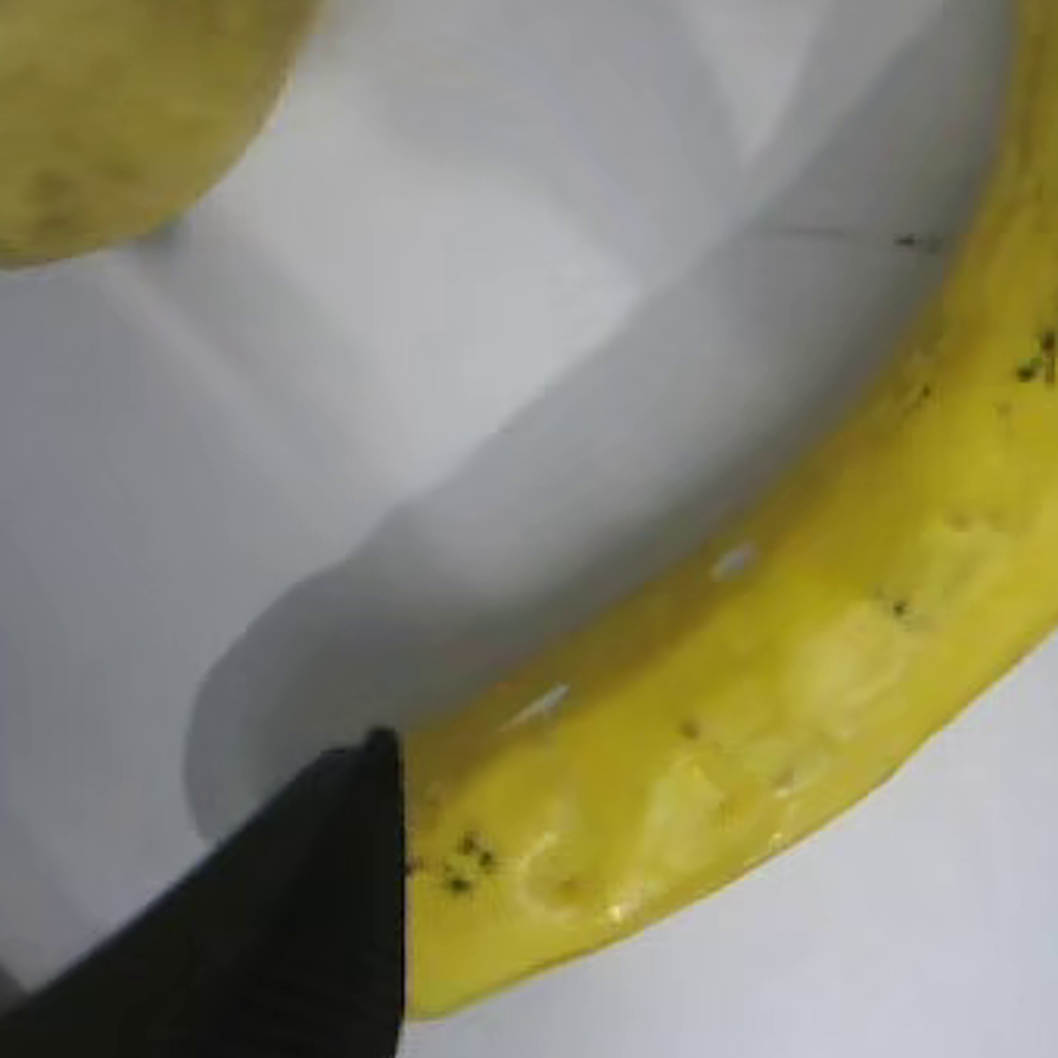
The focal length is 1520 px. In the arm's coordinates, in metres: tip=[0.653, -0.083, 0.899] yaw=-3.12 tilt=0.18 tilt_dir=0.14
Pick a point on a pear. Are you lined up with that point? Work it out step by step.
Pear: pixel (32, 23)
Spot straight below the gripper: (806, 578)
Offset right in the image ~ -0.066 m
Offset up in the image ~ 0.056 m
Image right, in the arm's axes = (cos(yaw), sin(yaw)) = (cos(-3.12), sin(-3.12)) = (-1.000, -0.022)
Image up, in the arm's axes = (-sin(yaw), cos(yaw)) = (0.022, -1.000)
Move = offset right * image right + offset up * image up = -0.066 * (-1.000, -0.022) + 0.056 * (0.022, -1.000) = (0.067, -0.055) m
Target = tip + move = (0.653, -0.083) + (0.067, -0.055) = (0.720, -0.138) m
Length of the move = sqrt(0.067**2 + (-0.055)**2) = 0.087 m
Lined up (within 0.02 m)? 0.087 >= 0.02, so no
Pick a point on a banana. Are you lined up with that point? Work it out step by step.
Banana: pixel (994, 458)
Spot straight below the gripper: (806, 578)
Offset right in the image ~ 0.019 m
Offset up in the image ~ 0.016 m
Image right, in the arm's axes = (cos(yaw), sin(yaw)) = (cos(-3.12), sin(-3.12)) = (-1.000, -0.022)
Image up, in the arm's axes = (-sin(yaw), cos(yaw)) = (0.022, -1.000)
Move = offset right * image right + offset up * image up = 0.019 * (-1.000, -0.022) + 0.016 * (0.022, -1.000) = (-0.019, -0.016) m
Target = tip + move = (0.653, -0.083) + (-0.019, -0.016) = (0.634, -0.099) m
Length of the move = sqrt((-0.019)**2 + (-0.016)**2) = 0.025 m
Lined up (within 0.02 m)? 0.025 >= 0.02, so no
